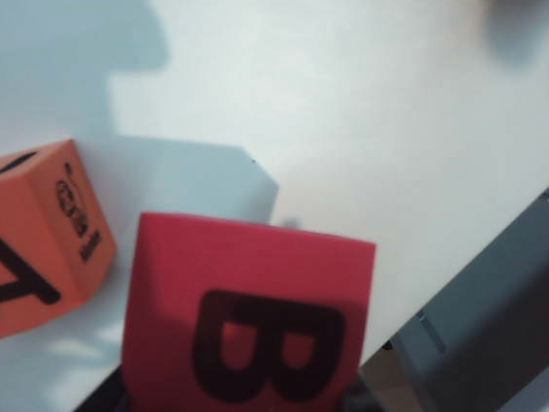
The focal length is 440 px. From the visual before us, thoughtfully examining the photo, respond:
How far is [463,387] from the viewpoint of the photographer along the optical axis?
0.422m

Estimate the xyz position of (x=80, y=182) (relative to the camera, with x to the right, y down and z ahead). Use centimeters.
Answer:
(-7.7, -0.9, 17.5)

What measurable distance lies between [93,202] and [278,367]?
0.123 metres

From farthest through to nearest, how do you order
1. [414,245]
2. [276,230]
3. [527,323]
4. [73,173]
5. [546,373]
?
[527,323]
[546,373]
[414,245]
[73,173]
[276,230]

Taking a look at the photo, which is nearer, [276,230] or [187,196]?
[276,230]

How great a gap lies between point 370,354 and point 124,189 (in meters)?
0.154

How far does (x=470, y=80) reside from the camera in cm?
19.3

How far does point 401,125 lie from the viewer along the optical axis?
0.197 m

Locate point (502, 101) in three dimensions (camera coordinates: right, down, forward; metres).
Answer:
(0.104, -0.048, 0.199)

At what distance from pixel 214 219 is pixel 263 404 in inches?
1.59

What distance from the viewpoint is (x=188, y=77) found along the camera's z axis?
177mm

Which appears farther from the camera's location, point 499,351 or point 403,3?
point 499,351

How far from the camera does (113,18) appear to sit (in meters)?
0.166

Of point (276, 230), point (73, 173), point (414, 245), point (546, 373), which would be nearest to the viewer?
point (276, 230)

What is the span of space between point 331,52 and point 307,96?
20mm

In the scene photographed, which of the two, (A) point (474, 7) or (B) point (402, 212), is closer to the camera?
(A) point (474, 7)

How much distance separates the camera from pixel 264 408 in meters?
0.094

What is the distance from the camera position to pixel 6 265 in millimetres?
141

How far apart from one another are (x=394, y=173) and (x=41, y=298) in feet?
0.497

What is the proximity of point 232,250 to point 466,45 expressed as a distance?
15.2cm

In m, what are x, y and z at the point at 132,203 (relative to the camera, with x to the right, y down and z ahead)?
(-0.062, -0.001, 0.193)

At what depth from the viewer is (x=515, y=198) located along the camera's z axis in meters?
0.219

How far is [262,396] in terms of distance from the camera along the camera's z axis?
0.094 metres
